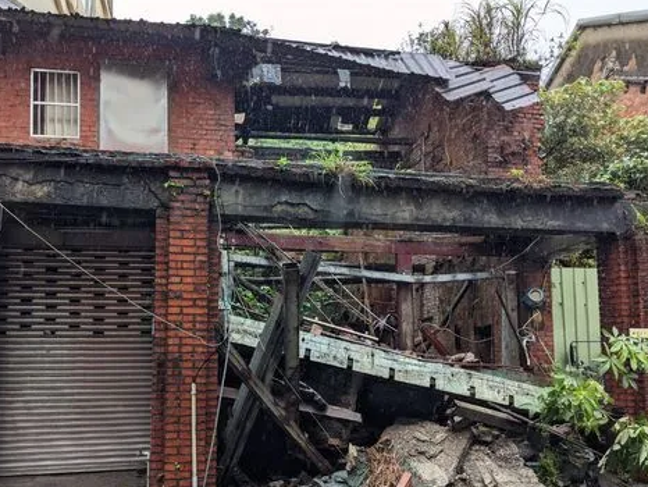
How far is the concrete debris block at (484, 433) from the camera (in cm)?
810.2
